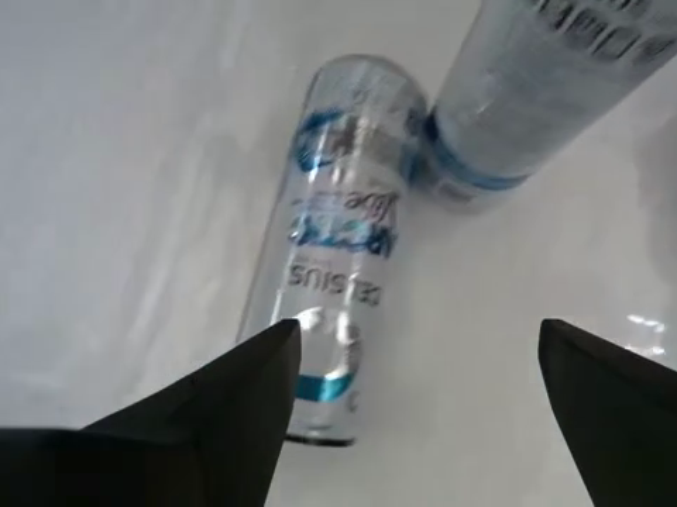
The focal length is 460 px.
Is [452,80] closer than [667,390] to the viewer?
No

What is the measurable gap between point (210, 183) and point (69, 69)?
0.09 meters

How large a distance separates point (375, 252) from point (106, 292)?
12.8cm

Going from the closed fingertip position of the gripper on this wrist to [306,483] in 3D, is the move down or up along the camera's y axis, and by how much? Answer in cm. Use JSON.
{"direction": "down", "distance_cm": 8.3}

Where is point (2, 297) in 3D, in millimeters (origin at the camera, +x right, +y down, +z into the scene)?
(-148, 20, 212)

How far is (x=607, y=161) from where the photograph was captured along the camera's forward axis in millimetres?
250

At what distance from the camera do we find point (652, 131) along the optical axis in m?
0.26

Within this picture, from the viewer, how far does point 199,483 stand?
0.202 feet

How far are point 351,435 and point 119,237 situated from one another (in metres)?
0.14

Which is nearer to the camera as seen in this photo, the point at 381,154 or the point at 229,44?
the point at 381,154

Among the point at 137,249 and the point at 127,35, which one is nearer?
the point at 137,249

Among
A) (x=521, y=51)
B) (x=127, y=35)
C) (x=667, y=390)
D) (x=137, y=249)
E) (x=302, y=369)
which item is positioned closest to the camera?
(x=667, y=390)

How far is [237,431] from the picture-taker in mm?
72

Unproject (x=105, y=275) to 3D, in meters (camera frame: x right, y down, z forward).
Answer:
(-0.107, 0.010, 0.218)

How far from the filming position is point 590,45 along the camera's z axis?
0.11 metres

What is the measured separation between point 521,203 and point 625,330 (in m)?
0.09

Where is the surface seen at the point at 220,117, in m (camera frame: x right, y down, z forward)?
(-0.060, -0.070, 0.239)

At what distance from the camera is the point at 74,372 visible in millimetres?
208

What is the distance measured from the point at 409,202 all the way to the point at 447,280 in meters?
0.04

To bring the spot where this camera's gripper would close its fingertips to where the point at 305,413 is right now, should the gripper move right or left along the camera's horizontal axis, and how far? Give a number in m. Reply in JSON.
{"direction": "left", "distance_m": 0.030}

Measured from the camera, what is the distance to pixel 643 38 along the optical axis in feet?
0.33

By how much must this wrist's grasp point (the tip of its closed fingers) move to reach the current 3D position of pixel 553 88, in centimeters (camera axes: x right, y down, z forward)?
(4.3, -6.8, 1.9)

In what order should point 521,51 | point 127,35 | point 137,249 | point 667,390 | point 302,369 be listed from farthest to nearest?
point 127,35 → point 137,249 → point 302,369 → point 521,51 → point 667,390

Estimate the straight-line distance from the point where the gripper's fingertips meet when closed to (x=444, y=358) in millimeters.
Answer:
120

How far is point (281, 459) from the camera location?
0.671 feet

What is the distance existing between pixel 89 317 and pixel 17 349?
0.102 feet

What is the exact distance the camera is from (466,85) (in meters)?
0.16
